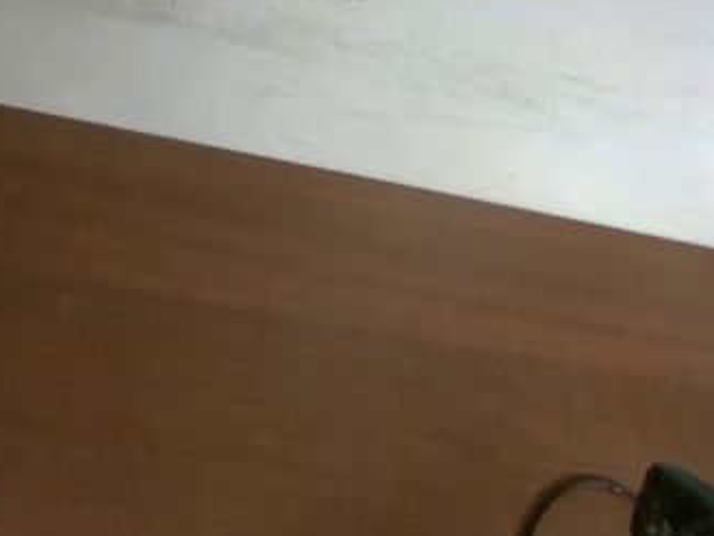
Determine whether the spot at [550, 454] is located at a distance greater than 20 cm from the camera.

yes

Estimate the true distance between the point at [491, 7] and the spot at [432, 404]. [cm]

28.0 cm

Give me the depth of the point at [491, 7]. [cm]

47.9 cm

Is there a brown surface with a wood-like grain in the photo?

Yes, a brown surface with a wood-like grain is in view.

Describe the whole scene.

A brown, wood-grained surface fills most of the view, with a whitish, faintly marked area above it along a slanted edge. In the bottom right corner there is a dark object beside a thin, dark, curved cable-like item. The rest of the surface is empty.

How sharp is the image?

Soft and slightly blurry

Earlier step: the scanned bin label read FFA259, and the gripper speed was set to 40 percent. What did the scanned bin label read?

The scanned bin label read FFA259.

